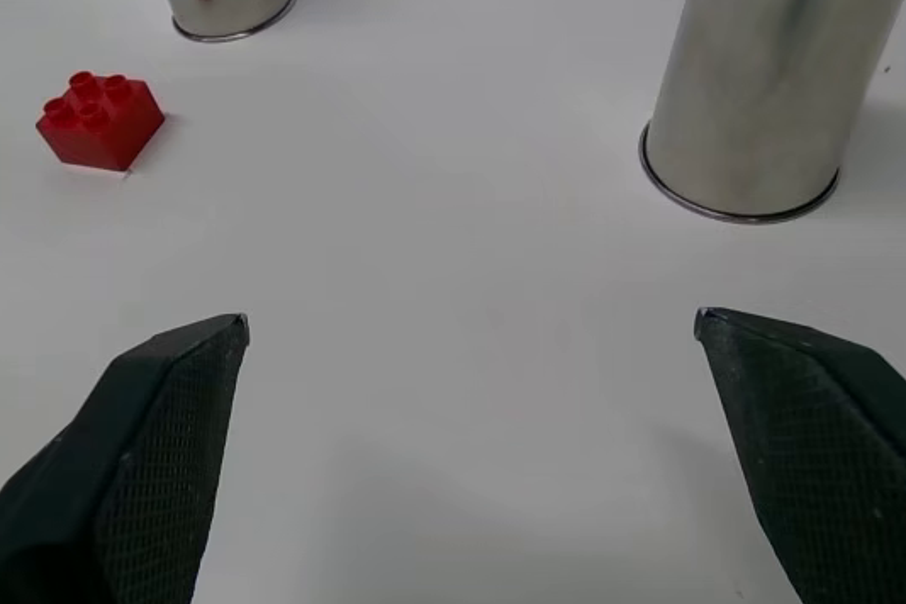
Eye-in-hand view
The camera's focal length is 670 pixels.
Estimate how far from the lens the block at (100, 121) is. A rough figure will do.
~23 cm.
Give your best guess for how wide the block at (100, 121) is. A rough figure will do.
~3 cm.
